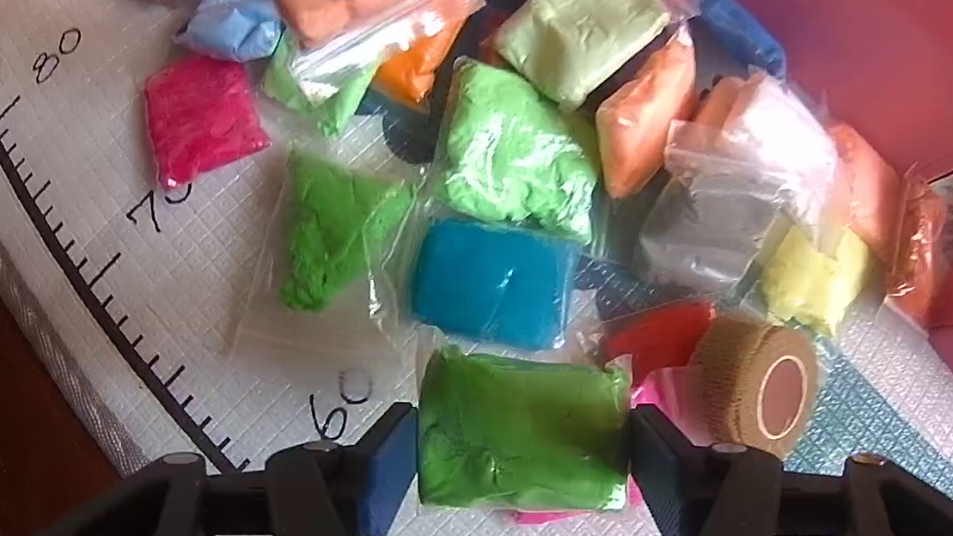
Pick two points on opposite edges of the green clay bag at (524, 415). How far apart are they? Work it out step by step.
Real span ≈ 3.3 cm
Edges: (520, 509), (527, 361)
Span in pixels = √((527 − 520)² + (509 − 361)²) = 148 px
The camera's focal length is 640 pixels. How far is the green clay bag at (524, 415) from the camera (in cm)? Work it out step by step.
Distance = focal length × real span ÷ span in pixels = 640 × 3.3 ÷ 148 = 14.3 cm
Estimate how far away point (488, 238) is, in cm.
21.5
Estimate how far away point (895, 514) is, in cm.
7.6
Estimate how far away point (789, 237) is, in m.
0.230
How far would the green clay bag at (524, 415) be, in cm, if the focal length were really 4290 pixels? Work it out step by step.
Distance = focal length × real span ÷ span in pixels = 4290 × 3.3 ÷ 148 = 95.7 cm
